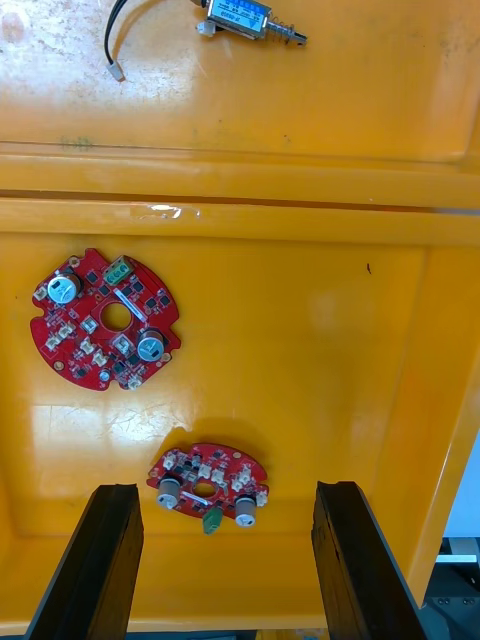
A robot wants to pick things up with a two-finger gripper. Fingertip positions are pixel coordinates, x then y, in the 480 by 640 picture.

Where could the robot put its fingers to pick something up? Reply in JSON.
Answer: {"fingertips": [[73, 386], [173, 327]]}

